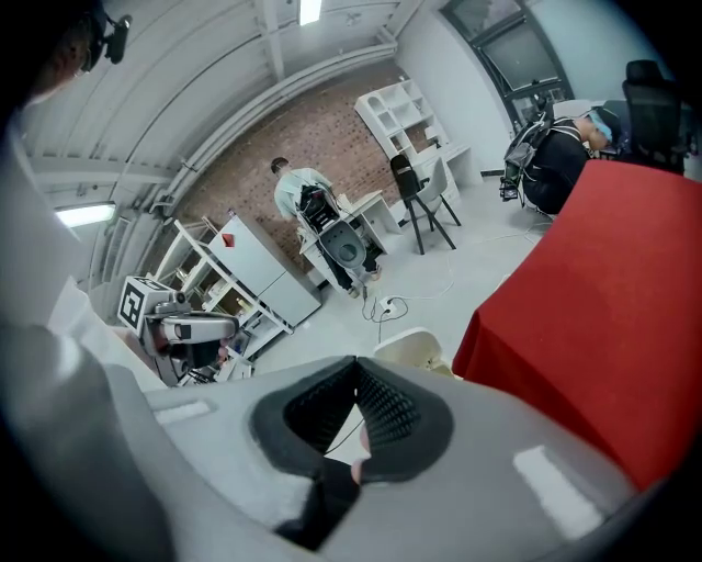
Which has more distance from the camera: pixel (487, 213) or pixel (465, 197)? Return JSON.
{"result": "pixel (465, 197)"}

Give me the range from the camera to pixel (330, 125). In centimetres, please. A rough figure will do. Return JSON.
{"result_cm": 182}

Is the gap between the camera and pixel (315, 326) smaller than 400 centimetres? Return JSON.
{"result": true}

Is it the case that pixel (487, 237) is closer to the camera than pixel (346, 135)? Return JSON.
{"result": true}

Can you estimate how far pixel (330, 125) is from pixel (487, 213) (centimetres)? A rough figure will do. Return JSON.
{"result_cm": 231}

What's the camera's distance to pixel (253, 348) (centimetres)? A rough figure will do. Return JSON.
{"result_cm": 210}

